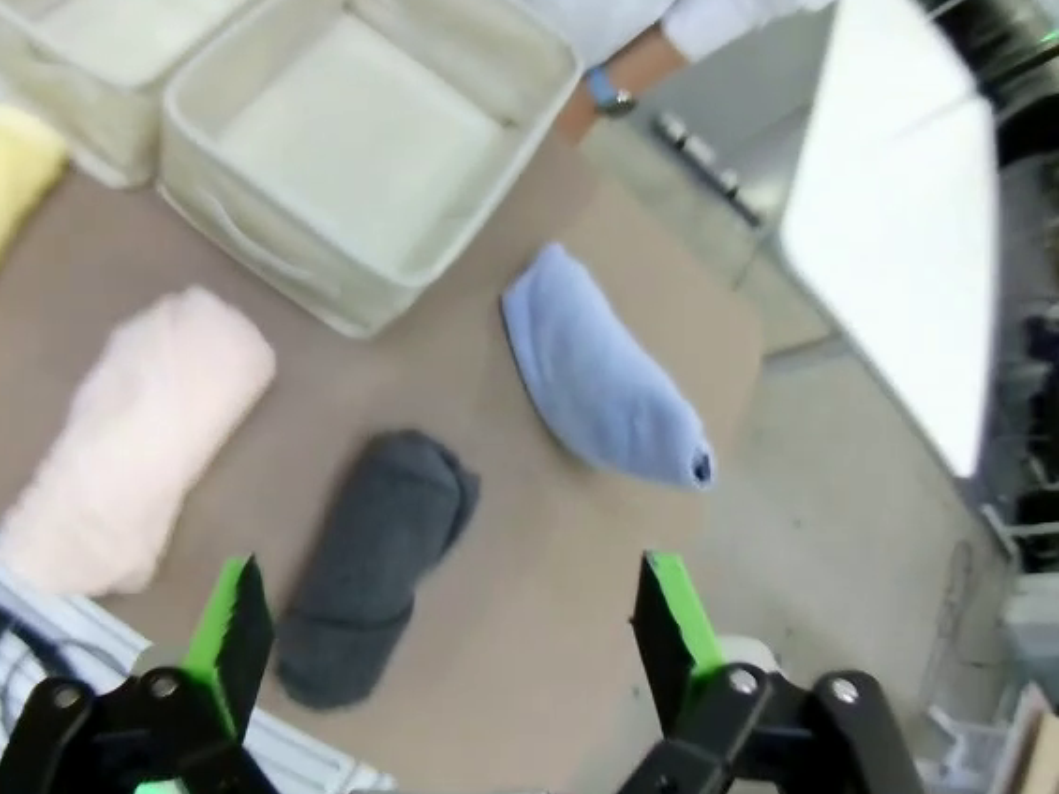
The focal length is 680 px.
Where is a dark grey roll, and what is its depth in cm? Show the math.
Position in the image: (375, 560)
Edge pixels: (314, 541), (415, 598)
Size in pixels = sqrt((415 - 314)**2 + (598 - 541)**2) = 116 px
Physical size ~ 8.1 cm
Distance = focal length * physical size / size in pixels = 680 * 8.1 / 116 = 47.5 cm
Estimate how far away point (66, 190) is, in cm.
46.6
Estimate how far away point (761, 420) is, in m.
1.970
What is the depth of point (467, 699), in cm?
51.5
